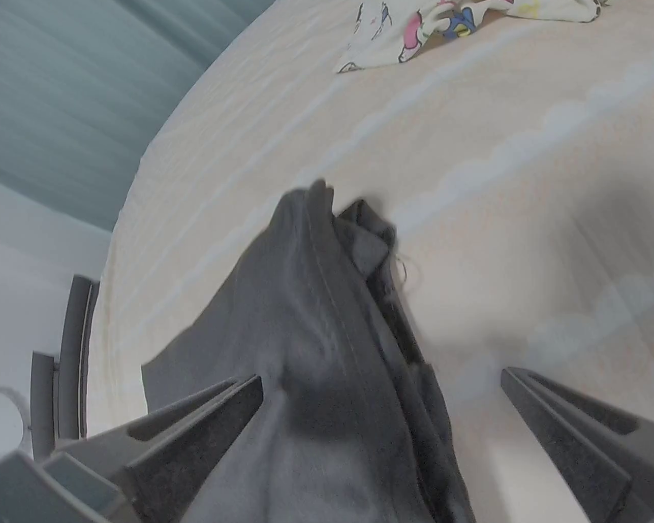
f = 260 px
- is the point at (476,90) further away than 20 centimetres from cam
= Nope
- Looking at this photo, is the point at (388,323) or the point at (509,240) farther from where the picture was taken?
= point at (388,323)
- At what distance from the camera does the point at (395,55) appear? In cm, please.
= 15.6
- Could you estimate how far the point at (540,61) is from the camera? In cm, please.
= 8.8
